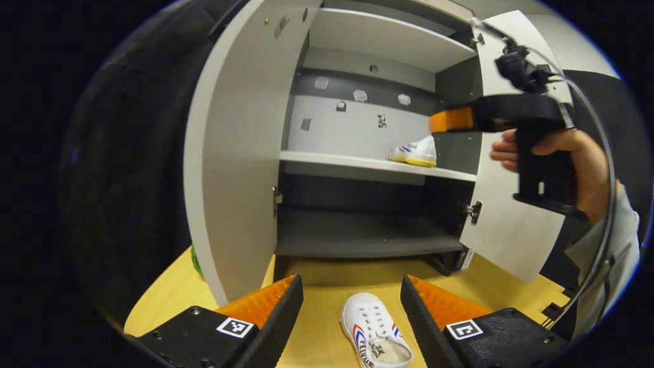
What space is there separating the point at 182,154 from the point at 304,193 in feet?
1.619

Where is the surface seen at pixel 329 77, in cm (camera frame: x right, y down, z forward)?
(-0.2, -38.4, 55.5)

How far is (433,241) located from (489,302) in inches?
10.21

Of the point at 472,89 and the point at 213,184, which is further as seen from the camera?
the point at 472,89

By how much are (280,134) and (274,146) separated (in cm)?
4.0

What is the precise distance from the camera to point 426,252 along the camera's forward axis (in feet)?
1.242

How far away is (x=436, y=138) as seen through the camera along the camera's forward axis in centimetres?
58.3

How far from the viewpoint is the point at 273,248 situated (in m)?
0.340

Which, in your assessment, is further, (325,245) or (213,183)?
(325,245)

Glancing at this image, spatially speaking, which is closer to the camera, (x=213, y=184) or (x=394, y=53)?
(x=213, y=184)

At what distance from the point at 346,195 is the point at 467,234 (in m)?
0.380

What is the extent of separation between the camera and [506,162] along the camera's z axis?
7.07 inches

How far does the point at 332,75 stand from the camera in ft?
1.820

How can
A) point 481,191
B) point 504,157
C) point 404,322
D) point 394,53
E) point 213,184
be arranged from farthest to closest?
point 394,53 → point 481,191 → point 404,322 → point 504,157 → point 213,184

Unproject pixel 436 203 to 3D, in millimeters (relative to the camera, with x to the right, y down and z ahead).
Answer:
(334, 68, 549)

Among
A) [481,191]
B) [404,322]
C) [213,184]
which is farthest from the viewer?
[481,191]

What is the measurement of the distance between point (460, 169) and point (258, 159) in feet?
1.618

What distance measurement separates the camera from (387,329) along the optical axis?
0.726ft

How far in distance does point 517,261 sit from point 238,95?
0.499m

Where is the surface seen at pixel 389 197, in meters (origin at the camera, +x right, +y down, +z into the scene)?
(0.204, 0.050, 0.638)

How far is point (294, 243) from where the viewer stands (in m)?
0.382

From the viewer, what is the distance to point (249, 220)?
0.199m

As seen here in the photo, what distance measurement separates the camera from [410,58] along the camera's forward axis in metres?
0.503
